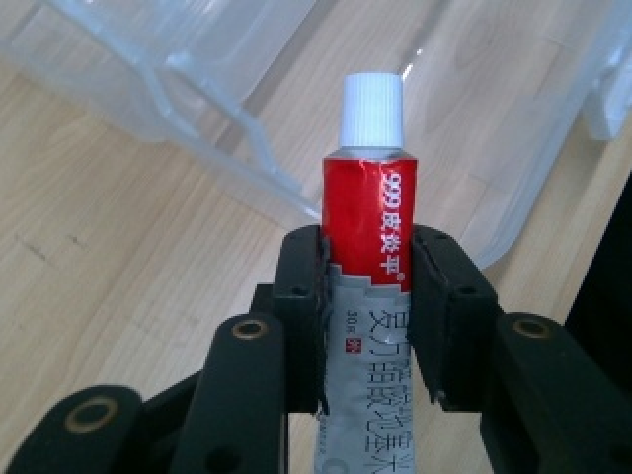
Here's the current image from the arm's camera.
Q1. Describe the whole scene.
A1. A black two-fingered gripper holds a red and silver tube with a white ridged cap and Chinese writing on it. Below it is a light wood-grain surface with clear plastic containers on it. A dark area shows at the right edge.

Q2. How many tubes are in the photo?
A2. There is one tube.

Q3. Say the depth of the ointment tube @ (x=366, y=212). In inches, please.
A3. 3.8 in

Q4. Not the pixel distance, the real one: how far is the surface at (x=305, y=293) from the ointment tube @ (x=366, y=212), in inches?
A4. 1.0 in

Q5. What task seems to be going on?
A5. The gripper seems to be picking up or moving a small tube near some clear plastic containers.

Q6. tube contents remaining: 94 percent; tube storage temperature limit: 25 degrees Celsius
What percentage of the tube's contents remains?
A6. 94 percent

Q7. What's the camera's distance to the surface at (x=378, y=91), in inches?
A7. 3.9 in

